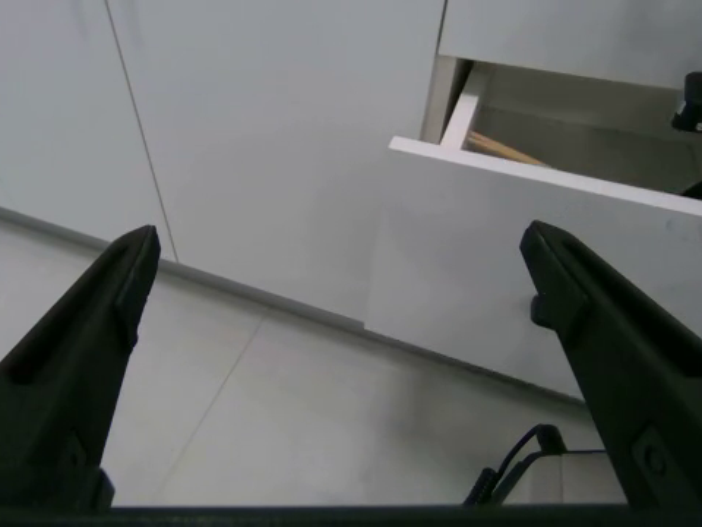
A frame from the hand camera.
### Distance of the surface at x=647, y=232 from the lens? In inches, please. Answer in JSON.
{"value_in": 11}

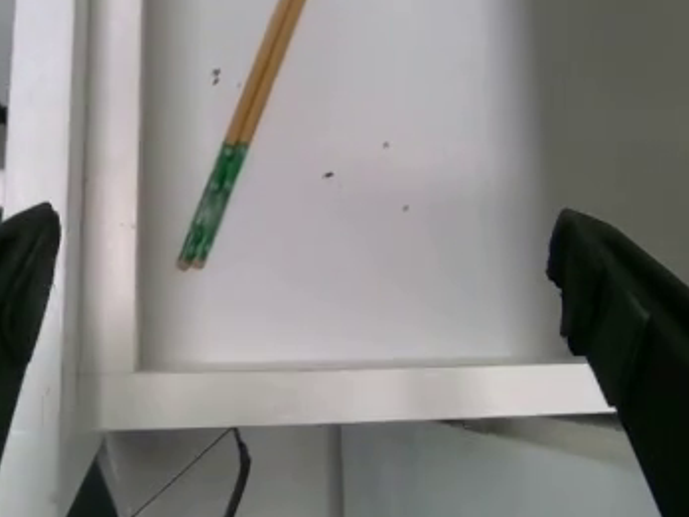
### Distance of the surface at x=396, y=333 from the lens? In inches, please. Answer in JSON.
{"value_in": 14}

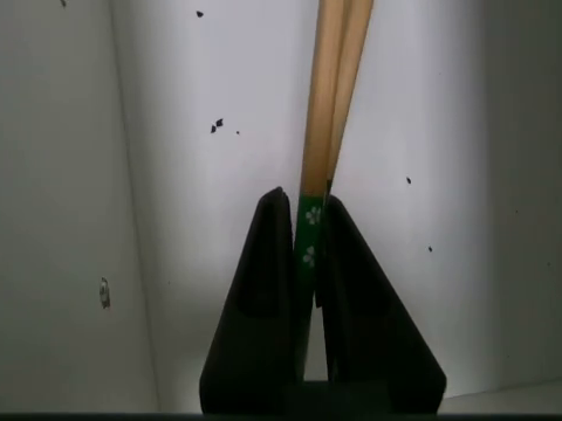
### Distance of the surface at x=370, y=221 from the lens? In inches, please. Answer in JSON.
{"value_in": 8}

